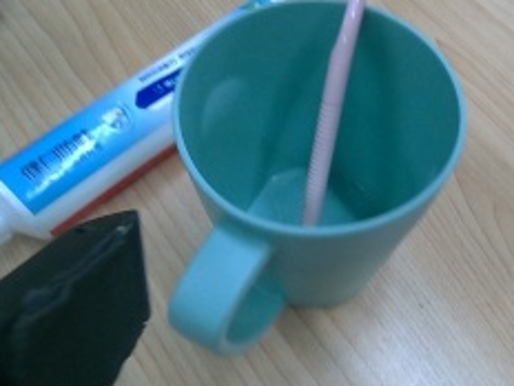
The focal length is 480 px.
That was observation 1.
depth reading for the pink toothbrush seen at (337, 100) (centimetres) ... 16
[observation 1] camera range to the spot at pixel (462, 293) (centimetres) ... 21
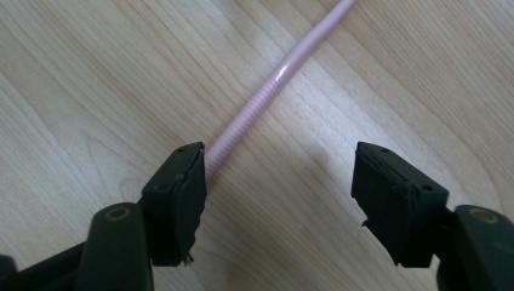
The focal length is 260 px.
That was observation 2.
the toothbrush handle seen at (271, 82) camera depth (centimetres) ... 13
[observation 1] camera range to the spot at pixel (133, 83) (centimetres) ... 24
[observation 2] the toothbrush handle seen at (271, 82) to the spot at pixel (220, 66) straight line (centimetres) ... 3
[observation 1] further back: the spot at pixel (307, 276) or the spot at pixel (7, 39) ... spot at pixel (7, 39)
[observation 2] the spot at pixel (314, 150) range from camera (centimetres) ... 13
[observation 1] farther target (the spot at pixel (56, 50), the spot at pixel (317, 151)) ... spot at pixel (56, 50)
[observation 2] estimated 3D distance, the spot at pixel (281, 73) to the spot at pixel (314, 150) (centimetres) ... 4
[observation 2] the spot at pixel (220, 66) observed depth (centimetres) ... 13
